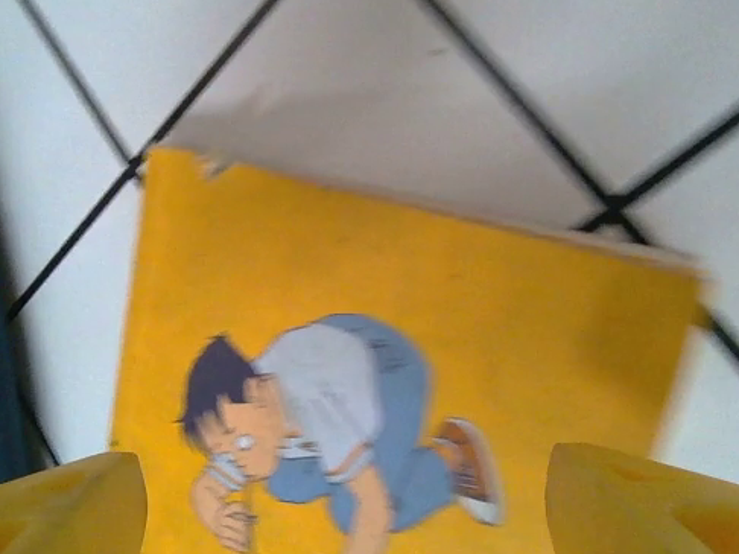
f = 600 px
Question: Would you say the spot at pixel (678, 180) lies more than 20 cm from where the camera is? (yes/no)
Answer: No.

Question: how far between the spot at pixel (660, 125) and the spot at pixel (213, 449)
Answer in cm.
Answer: About 13.7 cm.

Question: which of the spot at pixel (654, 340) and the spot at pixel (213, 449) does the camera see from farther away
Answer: The spot at pixel (213, 449).

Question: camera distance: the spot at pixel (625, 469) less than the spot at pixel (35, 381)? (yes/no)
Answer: Yes.

